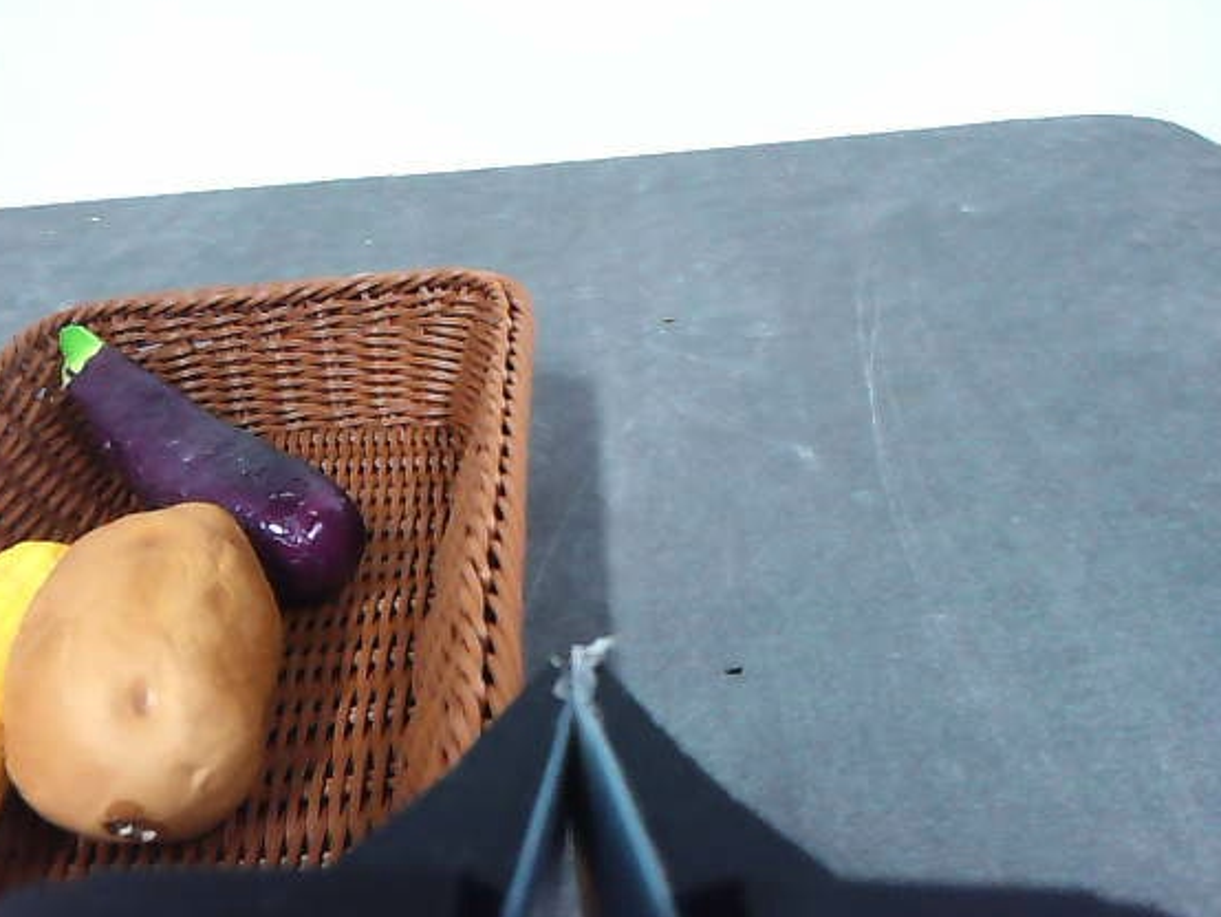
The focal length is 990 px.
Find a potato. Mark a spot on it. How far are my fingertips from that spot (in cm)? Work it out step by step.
Where the fingertips would meet: pixel (585, 682), depth ≈ 13.4 cm
Potato: pixel (144, 677), depth ≈ 21.9 cm
Forward = object depth - fingertip depth = 21.9 - 13.4 = 8.5 cm
Right of the fingertips ≈ -9.7 cm
Down from the fingertips ≈ 1.5 cm
Straight-line distance = √(forward² + right² + down²) = √(8.5² + (-9.7)² + 1.5²) = 13.0 cm
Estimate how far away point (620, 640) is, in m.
0.31
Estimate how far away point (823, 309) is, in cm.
48.4
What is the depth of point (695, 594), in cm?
32.1
